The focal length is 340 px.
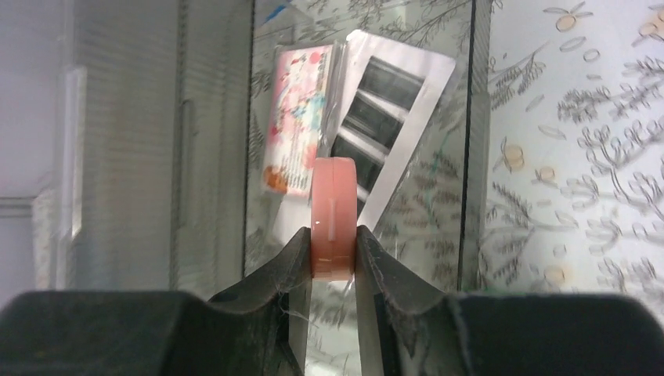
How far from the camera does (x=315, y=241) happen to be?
0.415 ft

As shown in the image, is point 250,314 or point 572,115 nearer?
point 250,314

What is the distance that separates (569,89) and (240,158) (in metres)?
0.193

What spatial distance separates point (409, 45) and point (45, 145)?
50.1 cm

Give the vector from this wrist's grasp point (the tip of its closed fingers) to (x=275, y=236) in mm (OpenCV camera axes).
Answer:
(-48, 18, 129)

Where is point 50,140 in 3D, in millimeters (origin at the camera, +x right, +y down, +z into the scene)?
(-382, -69, 449)

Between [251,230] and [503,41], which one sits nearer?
[503,41]

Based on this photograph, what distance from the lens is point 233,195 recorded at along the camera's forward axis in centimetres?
21.6

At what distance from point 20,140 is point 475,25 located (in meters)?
0.542

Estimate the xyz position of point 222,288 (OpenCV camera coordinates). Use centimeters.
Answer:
(-7.0, 6.0, 21.1)

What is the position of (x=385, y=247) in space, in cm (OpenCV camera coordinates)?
(3.5, 3.8, 23.4)

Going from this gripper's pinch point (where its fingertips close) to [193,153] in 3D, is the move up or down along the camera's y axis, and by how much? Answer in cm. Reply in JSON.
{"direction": "up", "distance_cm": 3.9}

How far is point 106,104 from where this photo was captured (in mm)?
148

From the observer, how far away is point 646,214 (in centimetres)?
16.1

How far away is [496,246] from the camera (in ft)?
0.644

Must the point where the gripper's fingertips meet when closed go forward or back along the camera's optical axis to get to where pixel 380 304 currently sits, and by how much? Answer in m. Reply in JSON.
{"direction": "back", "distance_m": 0.081}

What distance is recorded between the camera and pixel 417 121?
217mm

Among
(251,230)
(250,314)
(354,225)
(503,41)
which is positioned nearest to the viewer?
(250,314)

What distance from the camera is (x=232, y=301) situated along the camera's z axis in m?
0.070

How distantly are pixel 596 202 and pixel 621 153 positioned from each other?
2.6 cm

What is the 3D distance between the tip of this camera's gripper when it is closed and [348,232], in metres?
0.023

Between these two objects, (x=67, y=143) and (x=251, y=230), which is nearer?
(x=67, y=143)

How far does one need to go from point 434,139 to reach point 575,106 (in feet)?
0.248

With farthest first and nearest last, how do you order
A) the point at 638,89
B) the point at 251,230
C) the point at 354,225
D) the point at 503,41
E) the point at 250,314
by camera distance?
the point at 251,230, the point at 503,41, the point at 638,89, the point at 354,225, the point at 250,314

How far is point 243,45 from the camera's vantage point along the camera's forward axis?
0.716ft

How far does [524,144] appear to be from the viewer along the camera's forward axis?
18.9 cm

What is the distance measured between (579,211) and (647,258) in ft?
0.113
